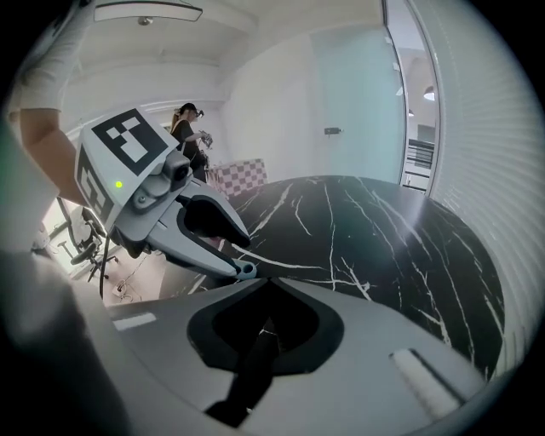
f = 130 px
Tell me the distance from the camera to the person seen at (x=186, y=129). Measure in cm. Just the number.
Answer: 105.3
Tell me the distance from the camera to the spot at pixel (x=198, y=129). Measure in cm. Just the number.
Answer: 222.9
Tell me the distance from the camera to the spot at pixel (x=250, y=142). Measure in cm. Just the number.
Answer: 228.6
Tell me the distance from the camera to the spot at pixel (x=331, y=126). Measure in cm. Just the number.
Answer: 133.6
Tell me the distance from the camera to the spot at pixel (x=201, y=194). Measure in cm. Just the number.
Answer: 14.3
